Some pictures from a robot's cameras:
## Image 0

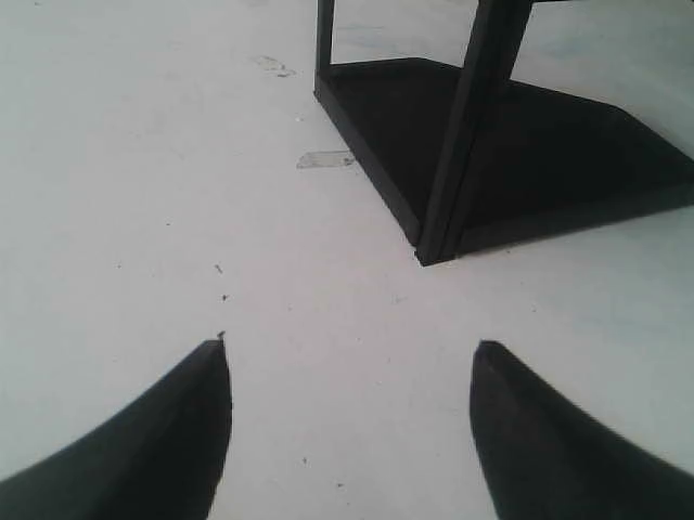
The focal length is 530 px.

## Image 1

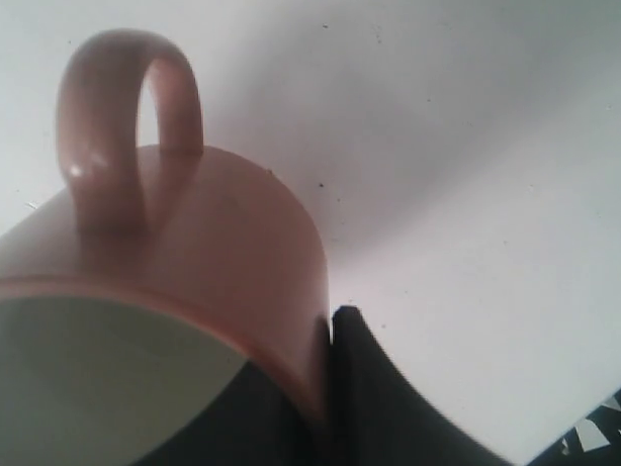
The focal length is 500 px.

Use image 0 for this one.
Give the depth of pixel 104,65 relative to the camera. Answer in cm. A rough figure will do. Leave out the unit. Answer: 51
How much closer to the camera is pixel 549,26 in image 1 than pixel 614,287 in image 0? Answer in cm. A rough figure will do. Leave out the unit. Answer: 17
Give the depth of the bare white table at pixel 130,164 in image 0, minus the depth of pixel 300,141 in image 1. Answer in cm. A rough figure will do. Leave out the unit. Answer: 22
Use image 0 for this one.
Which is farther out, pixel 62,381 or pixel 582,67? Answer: pixel 582,67
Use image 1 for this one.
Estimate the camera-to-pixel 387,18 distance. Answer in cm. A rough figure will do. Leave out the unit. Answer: 16
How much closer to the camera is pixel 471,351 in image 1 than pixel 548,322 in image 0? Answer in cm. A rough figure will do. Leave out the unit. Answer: 12
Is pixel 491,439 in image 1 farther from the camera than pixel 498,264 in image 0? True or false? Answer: False.
